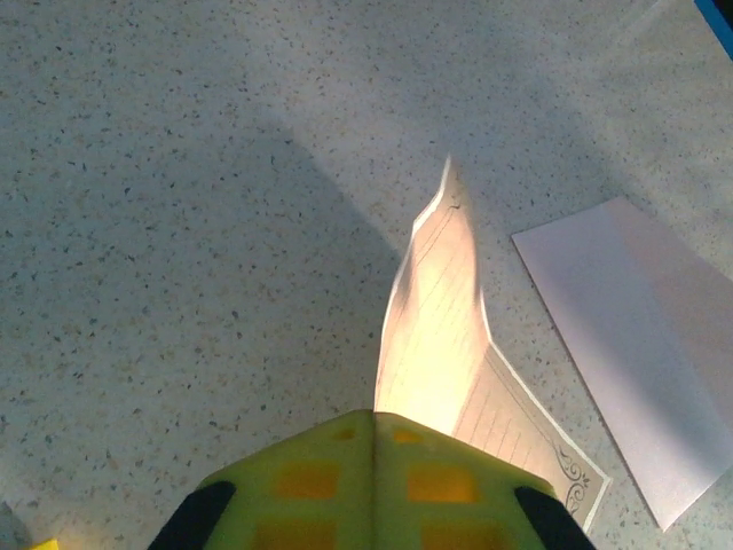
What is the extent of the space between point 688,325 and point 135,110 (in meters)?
0.441

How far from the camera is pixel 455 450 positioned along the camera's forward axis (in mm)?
74

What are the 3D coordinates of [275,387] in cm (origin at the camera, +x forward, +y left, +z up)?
(23.9, 4.9, -6.1)

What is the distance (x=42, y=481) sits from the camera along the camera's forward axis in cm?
19.2

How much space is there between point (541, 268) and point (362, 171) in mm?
150

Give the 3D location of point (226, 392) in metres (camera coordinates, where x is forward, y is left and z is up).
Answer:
(0.229, 0.072, -0.061)

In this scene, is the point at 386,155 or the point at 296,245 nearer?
the point at 296,245

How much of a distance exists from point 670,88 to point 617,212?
0.213 m

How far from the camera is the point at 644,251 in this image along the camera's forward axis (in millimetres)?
377

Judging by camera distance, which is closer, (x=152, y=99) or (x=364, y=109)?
(x=152, y=99)

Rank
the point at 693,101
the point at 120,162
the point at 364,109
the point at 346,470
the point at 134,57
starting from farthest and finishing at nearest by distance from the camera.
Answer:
the point at 693,101 > the point at 364,109 > the point at 134,57 > the point at 120,162 > the point at 346,470

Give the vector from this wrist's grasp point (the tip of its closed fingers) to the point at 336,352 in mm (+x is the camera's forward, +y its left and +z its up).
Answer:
(164, 19, -11)

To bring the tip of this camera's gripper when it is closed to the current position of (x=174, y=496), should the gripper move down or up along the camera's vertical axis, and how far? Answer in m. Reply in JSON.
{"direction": "down", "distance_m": 0.070}

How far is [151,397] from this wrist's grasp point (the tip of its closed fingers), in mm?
166

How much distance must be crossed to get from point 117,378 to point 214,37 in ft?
0.752

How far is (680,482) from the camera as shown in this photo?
308 mm

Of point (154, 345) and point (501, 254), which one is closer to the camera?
point (154, 345)

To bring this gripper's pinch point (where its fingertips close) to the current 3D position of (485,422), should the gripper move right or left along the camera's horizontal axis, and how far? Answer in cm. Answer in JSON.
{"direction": "right", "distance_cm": 6.9}

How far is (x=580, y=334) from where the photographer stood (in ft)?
1.057

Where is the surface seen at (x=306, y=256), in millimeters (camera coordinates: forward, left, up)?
(270, 36, 11)

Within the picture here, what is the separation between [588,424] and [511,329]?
8.2cm

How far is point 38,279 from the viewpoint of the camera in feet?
0.713

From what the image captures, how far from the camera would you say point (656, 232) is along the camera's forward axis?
0.392m

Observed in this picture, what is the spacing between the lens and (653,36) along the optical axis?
1.670 ft

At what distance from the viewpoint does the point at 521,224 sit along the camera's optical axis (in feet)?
1.114

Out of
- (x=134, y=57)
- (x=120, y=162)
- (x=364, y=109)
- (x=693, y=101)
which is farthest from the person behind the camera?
(x=693, y=101)

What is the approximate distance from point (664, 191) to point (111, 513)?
48.8cm
